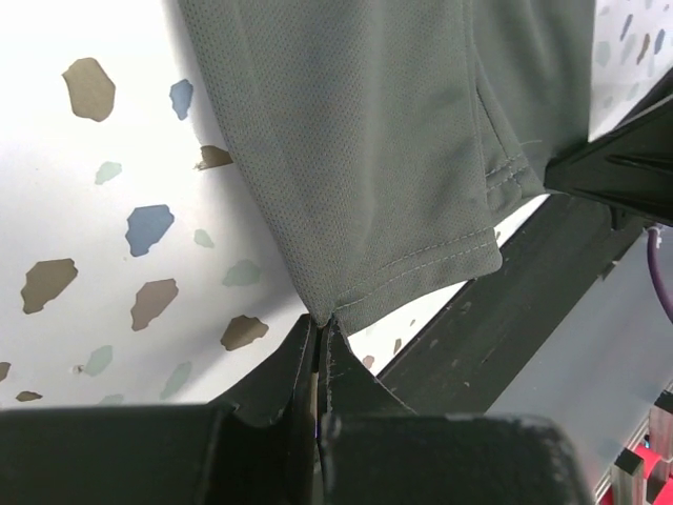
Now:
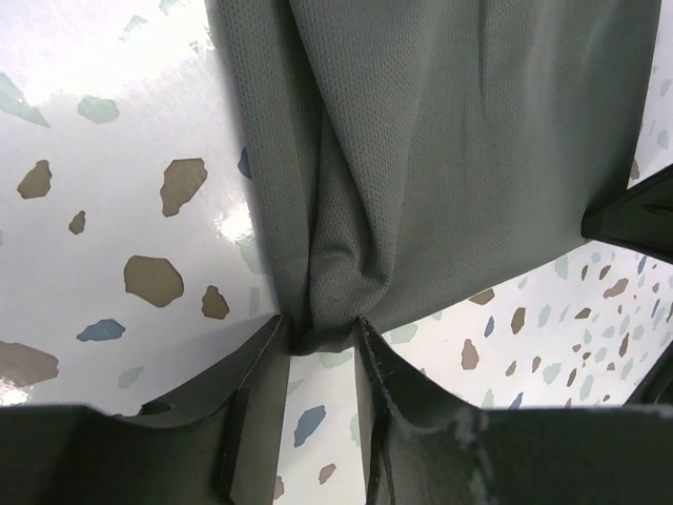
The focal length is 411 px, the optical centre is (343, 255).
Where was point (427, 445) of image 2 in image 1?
on the gripper
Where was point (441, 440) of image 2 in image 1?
on the gripper
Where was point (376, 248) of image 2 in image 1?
moved
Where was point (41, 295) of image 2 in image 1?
out of view
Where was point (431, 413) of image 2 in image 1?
on the gripper
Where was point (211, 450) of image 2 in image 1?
on the gripper
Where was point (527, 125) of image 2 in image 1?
out of view
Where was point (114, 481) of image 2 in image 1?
on the gripper
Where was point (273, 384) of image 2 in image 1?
on the gripper
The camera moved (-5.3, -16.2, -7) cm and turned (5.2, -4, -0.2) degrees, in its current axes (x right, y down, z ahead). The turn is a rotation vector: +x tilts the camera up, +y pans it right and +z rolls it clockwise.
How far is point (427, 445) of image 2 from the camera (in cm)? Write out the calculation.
Same point in image 1: it moves with the camera, so can't triangulate
Depth ~ 4.4 cm
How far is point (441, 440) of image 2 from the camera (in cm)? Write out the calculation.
Same point in image 1: it moves with the camera, so can't triangulate
Depth ~ 4.0 cm
